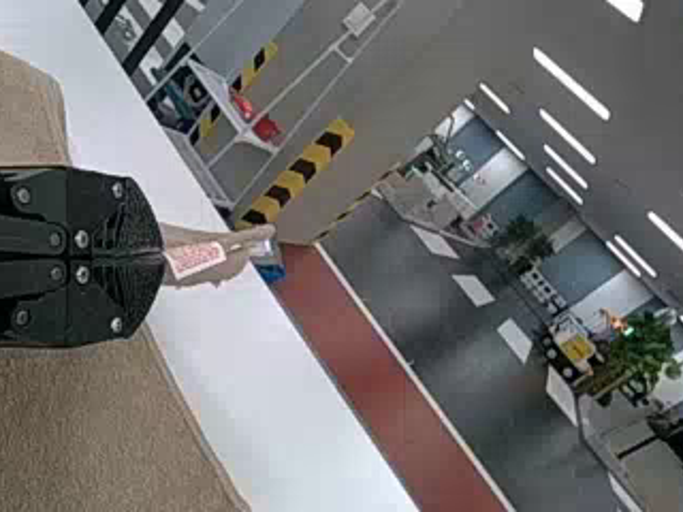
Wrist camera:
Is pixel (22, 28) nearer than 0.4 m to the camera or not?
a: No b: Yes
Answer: a
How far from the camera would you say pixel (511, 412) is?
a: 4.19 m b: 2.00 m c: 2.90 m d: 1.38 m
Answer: a
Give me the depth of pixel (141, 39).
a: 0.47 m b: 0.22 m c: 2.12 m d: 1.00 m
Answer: c
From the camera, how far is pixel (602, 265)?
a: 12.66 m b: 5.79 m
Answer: a
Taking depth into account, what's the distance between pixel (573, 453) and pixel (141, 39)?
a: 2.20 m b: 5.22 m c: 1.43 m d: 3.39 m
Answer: b
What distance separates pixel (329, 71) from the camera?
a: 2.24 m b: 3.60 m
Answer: a
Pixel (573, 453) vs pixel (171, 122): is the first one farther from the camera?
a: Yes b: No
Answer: a
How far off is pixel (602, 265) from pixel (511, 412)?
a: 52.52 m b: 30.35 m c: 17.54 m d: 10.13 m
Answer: d
